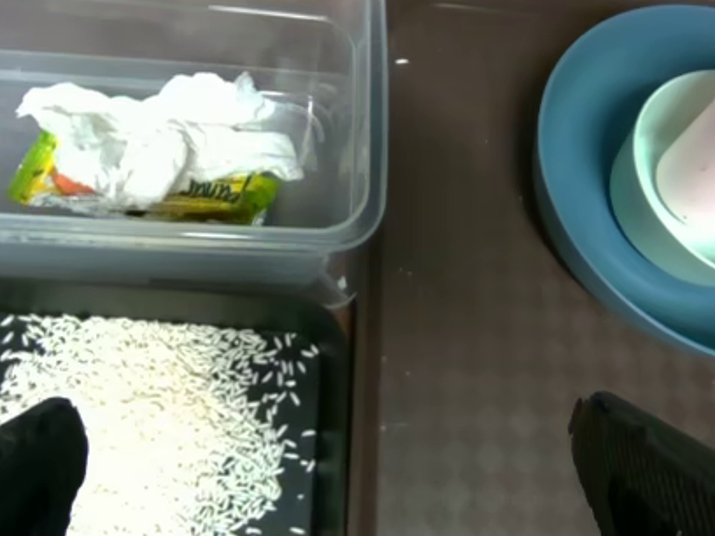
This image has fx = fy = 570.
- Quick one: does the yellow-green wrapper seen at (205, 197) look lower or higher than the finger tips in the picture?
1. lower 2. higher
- 2
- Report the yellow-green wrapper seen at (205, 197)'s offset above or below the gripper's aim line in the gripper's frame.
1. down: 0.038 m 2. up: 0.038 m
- 1
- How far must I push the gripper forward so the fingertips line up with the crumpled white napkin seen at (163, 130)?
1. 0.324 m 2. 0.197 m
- 2
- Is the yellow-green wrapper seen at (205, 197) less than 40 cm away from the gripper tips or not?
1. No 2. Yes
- 2
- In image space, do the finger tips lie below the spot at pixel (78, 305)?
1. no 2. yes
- 2
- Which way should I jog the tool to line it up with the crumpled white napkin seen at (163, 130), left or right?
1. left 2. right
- 1
